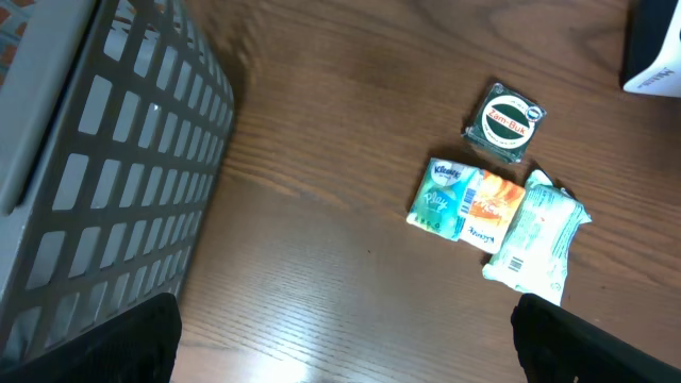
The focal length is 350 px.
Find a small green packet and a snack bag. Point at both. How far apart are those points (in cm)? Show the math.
Small green packet: pixel (509, 116), depth ~ 35.8 cm
Snack bag: pixel (500, 195), depth ~ 35.1 cm
Difference in the image plane ~ 8.3 cm
Depth difference = 35.8 - 35.1 = 0.7 cm
Straight-line distance = sqrt(difference in the image plane**2 + depth difference**2) = sqrt(8.3**2 + 0.7**2) = 8.3 cm
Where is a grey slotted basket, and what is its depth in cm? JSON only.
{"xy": [100, 228], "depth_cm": 18.8}
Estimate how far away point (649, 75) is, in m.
0.35
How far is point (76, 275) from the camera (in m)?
0.18
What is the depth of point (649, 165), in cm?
37.8
